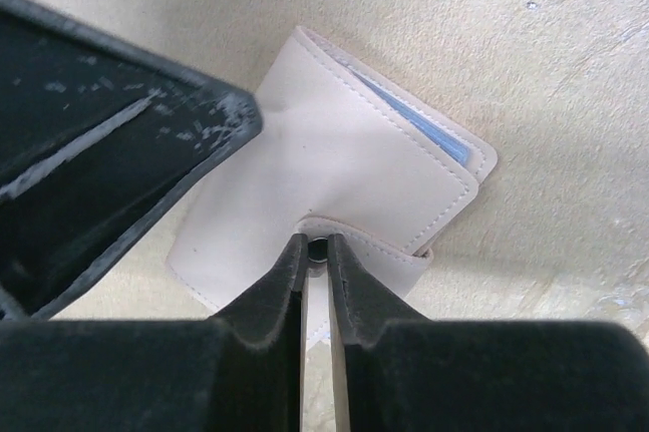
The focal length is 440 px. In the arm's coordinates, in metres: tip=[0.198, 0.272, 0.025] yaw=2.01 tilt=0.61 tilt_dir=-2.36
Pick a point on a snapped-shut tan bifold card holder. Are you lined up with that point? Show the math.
Snapped-shut tan bifold card holder: pixel (360, 166)
Spot straight below the gripper: (330, 223)
Gap right in the picture ~ 0.013 m
Gap up in the picture ~ 0.025 m
Picture right, in the arm's axes = (cos(yaw), sin(yaw)) = (cos(2.01), sin(2.01)) = (-0.425, 0.905)
Picture up, in the arm's axes = (-sin(yaw), cos(yaw)) = (-0.905, -0.425)
Move = gap right * picture right + gap up * picture up = 0.013 * (-0.425, 0.905) + 0.025 * (-0.905, -0.425) = (-0.028, 0.001) m
Goal = tip + move = (0.198, 0.272) + (-0.028, 0.001) = (0.170, 0.273) m
Distance to move = sqrt((-0.028)**2 + 0.001**2) = 0.028 m
Lined up (within 0.02 m)? 0.028 >= 0.02, so no
